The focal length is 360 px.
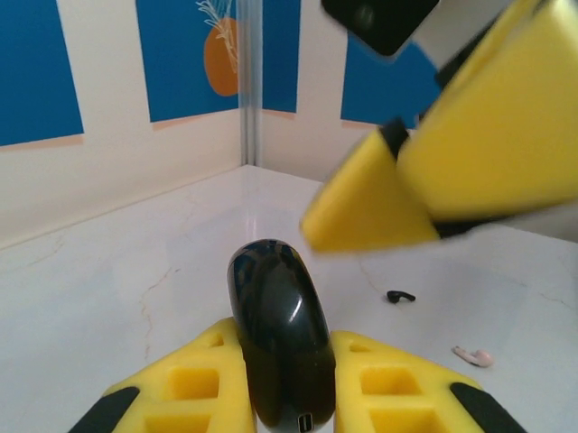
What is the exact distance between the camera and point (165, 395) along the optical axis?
6.5 centimetres

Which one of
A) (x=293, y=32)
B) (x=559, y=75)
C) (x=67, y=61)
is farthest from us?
(x=293, y=32)

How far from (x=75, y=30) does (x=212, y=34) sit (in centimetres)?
28.3

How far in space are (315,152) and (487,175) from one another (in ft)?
2.489

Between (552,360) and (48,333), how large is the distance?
0.478 meters

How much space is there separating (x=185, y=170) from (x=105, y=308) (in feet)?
1.409

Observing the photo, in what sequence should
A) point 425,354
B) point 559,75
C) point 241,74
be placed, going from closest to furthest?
1. point 559,75
2. point 425,354
3. point 241,74

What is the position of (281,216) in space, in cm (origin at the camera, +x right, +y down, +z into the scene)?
(-1.4, 0.3, 60.2)

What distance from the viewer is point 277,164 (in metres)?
0.882

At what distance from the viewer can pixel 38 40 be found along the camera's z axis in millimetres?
478

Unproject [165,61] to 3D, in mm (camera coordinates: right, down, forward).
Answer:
(-230, -283, 652)

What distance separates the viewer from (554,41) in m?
0.058

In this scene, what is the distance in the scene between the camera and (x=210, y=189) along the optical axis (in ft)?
2.303

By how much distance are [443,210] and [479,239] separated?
541 millimetres

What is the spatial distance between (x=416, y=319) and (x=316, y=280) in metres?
0.123

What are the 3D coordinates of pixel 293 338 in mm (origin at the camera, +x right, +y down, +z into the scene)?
(1, 26, 73)

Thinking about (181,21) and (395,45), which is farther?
(181,21)

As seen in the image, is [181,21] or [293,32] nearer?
[181,21]

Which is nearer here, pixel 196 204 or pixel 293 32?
pixel 196 204

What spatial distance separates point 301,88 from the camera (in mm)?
784

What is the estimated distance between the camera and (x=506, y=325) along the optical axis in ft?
1.213

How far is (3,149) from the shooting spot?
0.474 m

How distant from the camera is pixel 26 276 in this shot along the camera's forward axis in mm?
419
